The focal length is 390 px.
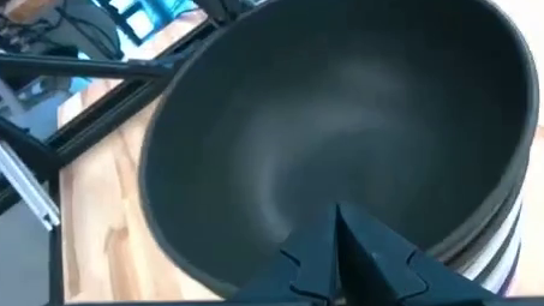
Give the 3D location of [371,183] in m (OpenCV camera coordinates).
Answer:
(0.049, 0.015, 0.187)

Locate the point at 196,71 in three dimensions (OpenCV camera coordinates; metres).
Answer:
(-0.036, -0.039, 0.190)

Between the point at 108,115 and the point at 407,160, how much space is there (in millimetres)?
556

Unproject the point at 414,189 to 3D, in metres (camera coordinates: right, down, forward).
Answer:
(0.066, 0.017, 0.175)

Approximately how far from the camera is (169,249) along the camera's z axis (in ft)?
0.463

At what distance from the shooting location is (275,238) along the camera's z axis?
0.603ft

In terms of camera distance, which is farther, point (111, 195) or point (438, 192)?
point (111, 195)

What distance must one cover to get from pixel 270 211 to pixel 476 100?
0.354 feet

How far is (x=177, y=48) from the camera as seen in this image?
2.167 feet

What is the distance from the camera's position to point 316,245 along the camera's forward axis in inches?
2.97

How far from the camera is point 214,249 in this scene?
0.536 feet

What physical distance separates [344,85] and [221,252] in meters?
0.105

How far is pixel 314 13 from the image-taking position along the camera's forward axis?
193mm

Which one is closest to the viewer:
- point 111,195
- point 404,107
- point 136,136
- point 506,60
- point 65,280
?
point 506,60

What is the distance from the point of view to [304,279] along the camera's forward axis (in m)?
0.063

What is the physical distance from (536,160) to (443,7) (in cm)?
20.5

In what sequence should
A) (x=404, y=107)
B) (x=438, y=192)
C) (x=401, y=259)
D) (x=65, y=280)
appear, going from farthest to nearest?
1. (x=65, y=280)
2. (x=404, y=107)
3. (x=438, y=192)
4. (x=401, y=259)

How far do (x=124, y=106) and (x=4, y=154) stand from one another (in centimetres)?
17.0

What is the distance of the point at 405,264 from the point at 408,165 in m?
0.124

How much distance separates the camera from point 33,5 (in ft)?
5.138

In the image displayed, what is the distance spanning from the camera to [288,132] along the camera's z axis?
0.209 meters

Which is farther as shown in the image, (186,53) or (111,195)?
(186,53)

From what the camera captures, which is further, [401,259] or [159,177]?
[159,177]
